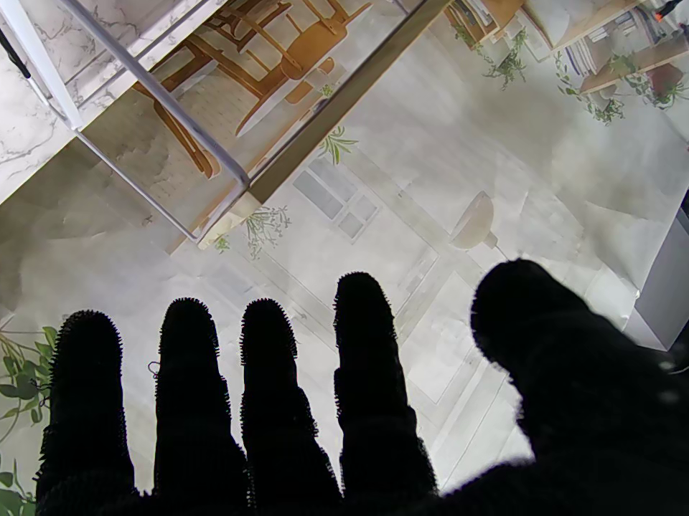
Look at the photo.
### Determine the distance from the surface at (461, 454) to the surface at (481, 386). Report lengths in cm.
13.2 centimetres.

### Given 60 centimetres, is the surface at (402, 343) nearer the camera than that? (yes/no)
No.

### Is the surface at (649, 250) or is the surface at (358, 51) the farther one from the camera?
The surface at (649, 250).

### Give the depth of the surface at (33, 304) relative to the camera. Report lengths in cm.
51.8 centimetres.

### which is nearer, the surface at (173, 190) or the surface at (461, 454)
The surface at (173, 190).

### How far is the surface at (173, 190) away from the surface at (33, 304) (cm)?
26.7 centimetres.

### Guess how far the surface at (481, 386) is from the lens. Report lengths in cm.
79.6 centimetres.

